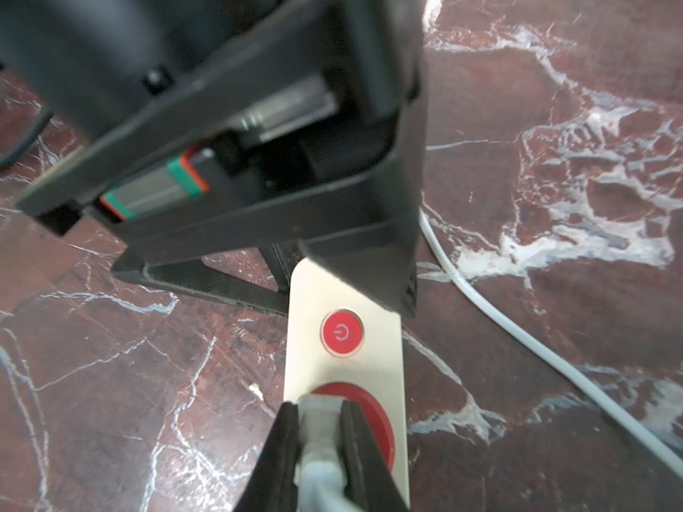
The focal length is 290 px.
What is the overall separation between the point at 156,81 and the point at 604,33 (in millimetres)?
248

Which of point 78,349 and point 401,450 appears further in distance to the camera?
point 78,349

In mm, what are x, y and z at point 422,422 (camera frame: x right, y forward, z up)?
(35, 131, -69)

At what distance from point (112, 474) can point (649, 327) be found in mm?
256

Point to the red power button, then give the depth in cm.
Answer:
(342, 332), 11.6 cm

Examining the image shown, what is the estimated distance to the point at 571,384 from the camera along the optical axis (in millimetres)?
132

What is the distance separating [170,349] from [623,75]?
0.29m

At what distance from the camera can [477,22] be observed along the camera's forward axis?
0.19 m

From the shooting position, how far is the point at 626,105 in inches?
6.54

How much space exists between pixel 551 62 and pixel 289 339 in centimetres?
20.9

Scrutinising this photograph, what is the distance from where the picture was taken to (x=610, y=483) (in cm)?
12.1

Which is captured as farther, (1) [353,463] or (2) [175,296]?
(2) [175,296]

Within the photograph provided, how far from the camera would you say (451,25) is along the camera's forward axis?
0.634ft

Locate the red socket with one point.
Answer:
(377, 426)

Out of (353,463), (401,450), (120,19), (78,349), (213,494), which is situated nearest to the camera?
(120,19)

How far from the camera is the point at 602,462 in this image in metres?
0.12

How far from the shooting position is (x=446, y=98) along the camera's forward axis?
179mm

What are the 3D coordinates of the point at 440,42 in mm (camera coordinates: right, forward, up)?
(63, 190, 129)

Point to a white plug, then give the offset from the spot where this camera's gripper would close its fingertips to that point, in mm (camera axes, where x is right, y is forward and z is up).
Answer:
[317,421], offset (0, -12, 5)

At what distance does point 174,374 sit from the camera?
144 mm
